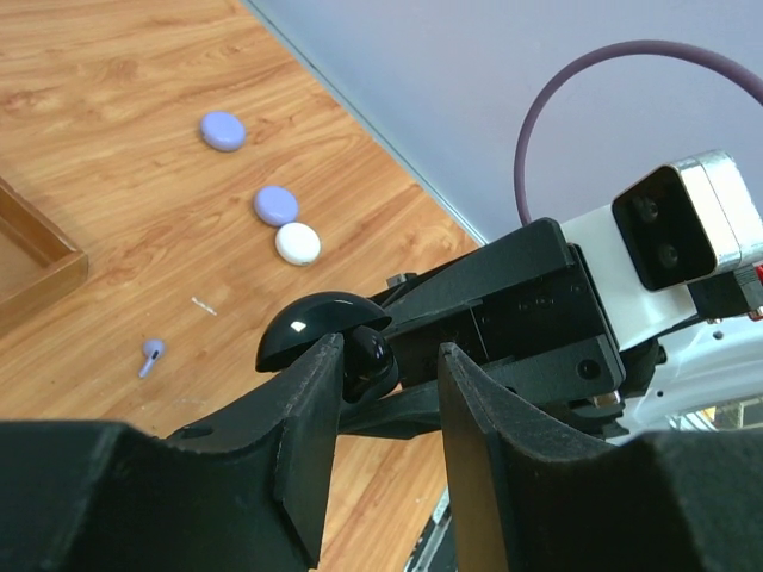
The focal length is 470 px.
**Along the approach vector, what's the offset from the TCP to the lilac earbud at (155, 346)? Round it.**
Approximately 0.12 m.

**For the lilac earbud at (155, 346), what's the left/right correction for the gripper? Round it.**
0.19 m to the left.

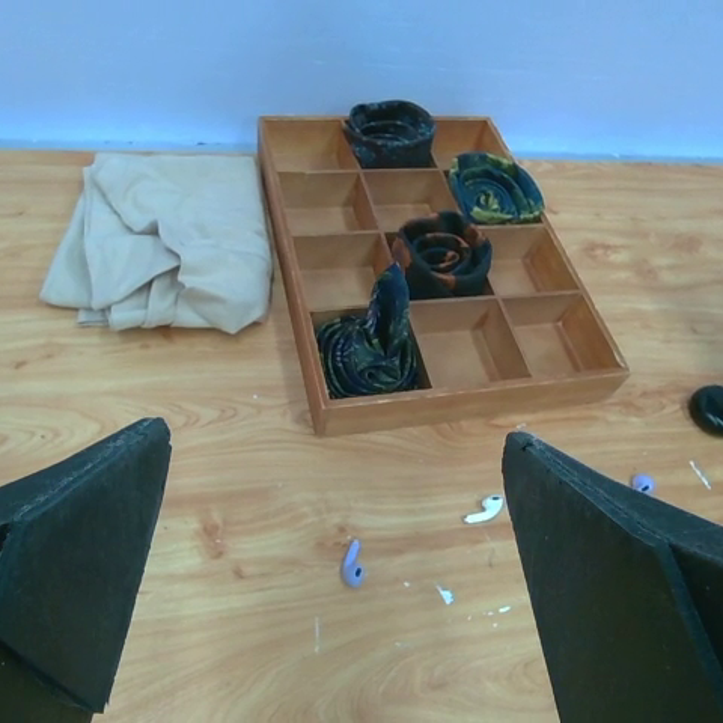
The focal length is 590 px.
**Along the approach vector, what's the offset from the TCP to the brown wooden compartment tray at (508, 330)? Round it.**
Approximately 0.26 m.

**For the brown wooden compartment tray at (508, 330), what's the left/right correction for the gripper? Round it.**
0.14 m to the right.

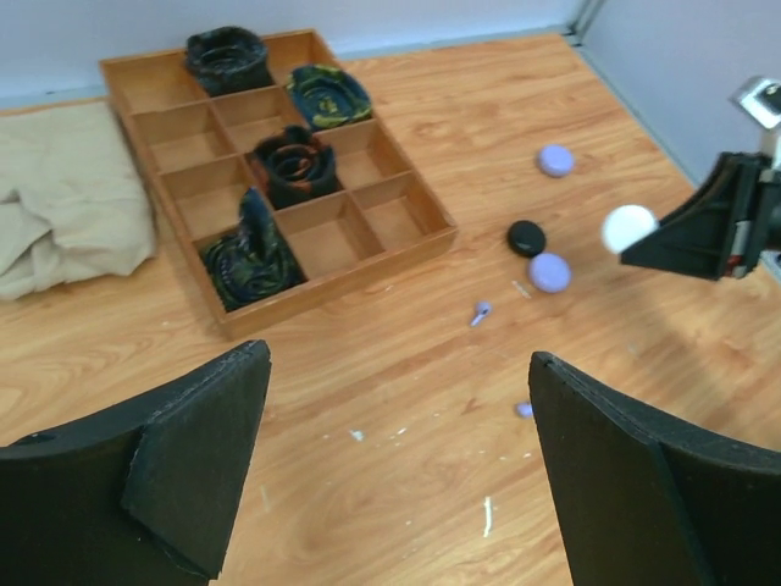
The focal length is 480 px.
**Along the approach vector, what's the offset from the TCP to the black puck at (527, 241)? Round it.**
Approximately 0.33 m.

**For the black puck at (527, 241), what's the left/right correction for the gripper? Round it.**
0.15 m to the right.

